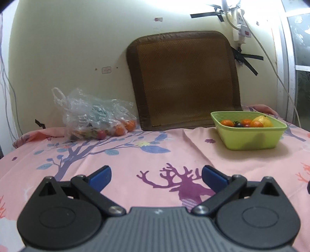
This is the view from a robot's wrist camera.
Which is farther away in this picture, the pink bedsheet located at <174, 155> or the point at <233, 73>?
Checking the pink bedsheet located at <174, 155> against the point at <233, 73>, the farther from the camera turns out to be the point at <233, 73>.
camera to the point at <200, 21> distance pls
Relative to the camera, the point at <200, 21> sits at a depth of 0.389 metres.
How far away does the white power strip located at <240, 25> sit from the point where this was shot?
From the lens, the white power strip located at <240, 25> is about 0.330 metres away.
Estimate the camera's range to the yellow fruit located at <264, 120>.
From the viewpoint of this photo, the yellow fruit located at <264, 120> is 0.257 metres away.
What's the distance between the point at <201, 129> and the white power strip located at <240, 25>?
Measured point to point, the point at <201, 129> and the white power strip located at <240, 25> are 0.398 metres apart.
